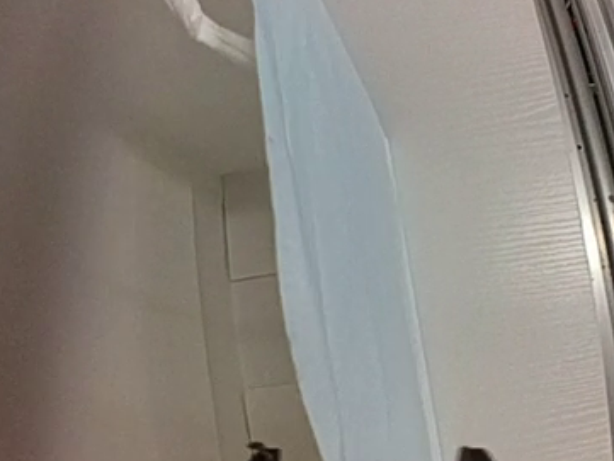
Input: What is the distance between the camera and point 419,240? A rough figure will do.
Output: It's about 34cm away.
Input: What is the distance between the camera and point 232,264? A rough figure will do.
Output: It's about 36cm away.
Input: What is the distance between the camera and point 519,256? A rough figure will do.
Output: It's about 32cm away.
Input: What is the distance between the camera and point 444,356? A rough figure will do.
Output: It's about 32cm away.
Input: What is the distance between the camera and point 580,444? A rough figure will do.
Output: It's about 29cm away.
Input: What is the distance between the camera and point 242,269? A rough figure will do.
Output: It's about 36cm away.
